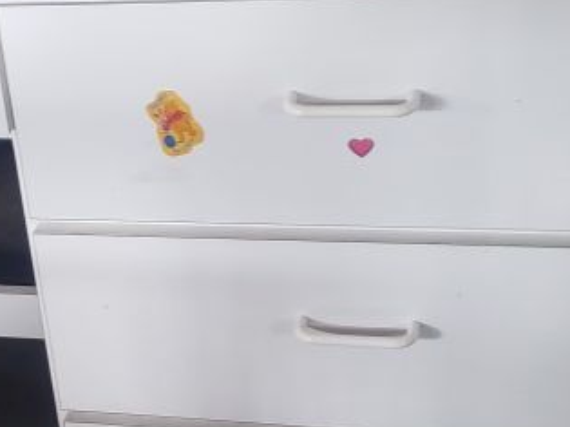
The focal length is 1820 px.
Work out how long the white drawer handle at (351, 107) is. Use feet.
0.4 ft

